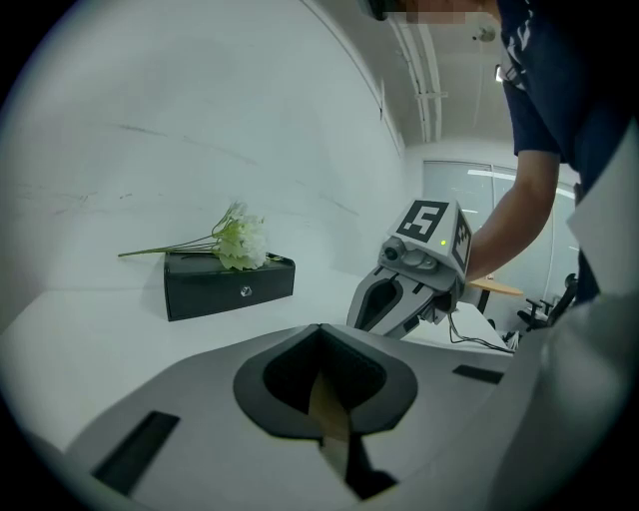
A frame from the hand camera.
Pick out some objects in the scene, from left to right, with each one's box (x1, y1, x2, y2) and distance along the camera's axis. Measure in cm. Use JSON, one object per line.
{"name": "black box", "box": [164, 254, 296, 321], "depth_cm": 17.8}
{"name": "white artificial flower", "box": [218, 208, 268, 269], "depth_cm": 21.4}
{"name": "white artificial flower", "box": [229, 202, 248, 222], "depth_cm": 21.3}

